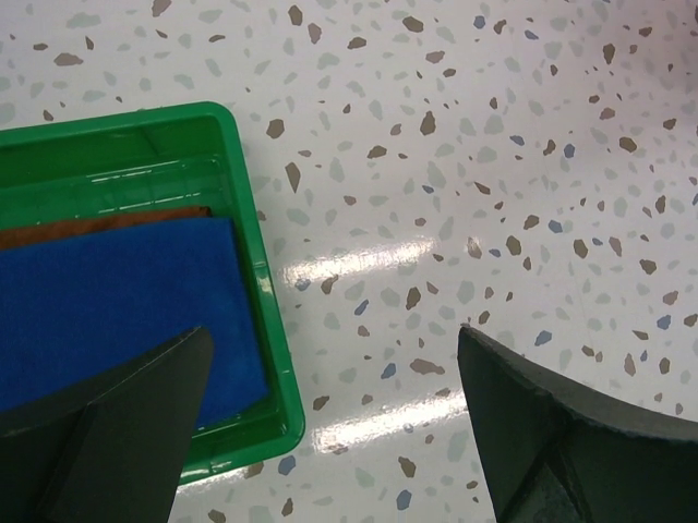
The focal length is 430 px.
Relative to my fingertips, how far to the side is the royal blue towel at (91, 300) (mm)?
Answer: left: 173mm
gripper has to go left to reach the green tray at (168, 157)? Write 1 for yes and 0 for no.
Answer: 1
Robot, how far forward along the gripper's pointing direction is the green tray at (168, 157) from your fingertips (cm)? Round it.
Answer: 21cm
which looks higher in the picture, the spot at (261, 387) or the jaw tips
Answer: the jaw tips
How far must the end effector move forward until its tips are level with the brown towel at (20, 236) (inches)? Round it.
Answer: 5in
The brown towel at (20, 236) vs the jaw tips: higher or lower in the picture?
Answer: higher
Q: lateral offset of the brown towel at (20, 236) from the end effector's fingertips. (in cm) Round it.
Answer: left: 23cm
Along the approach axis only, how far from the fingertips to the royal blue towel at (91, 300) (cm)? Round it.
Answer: 10cm
